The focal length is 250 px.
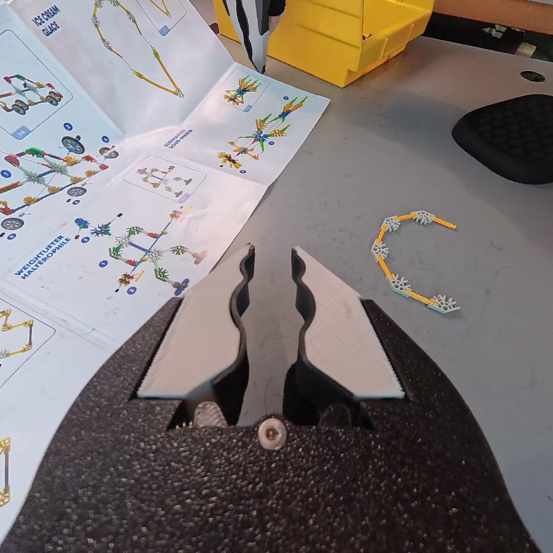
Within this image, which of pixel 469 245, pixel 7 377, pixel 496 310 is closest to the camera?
pixel 7 377

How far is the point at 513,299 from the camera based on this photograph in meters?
0.202

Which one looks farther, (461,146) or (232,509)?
(461,146)

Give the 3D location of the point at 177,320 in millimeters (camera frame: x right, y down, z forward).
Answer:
(-34, 15, 86)

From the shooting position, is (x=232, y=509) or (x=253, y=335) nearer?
(x=232, y=509)

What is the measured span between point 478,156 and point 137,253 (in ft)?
1.243

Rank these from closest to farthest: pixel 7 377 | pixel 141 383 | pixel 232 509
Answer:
pixel 232 509 < pixel 141 383 < pixel 7 377

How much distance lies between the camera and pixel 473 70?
40.8 cm

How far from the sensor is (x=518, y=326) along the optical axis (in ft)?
0.625

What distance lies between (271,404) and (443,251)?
196mm

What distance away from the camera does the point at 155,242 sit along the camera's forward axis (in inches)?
8.58

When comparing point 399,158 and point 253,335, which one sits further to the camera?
point 399,158

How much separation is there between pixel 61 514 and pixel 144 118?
352mm

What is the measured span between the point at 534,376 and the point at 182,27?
49.4 cm

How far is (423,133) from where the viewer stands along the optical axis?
0.314 meters

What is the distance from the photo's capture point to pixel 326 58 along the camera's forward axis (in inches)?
13.63

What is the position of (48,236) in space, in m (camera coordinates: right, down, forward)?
(-0.198, -0.035, 0.216)

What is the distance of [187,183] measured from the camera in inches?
10.06

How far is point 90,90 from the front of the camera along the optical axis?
9.88 inches

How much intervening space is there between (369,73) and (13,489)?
0.575 metres

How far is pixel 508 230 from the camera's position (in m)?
0.239

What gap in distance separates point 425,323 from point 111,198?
30.0cm

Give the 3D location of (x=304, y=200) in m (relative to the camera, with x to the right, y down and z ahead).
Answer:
(0.027, -0.075, 0.250)
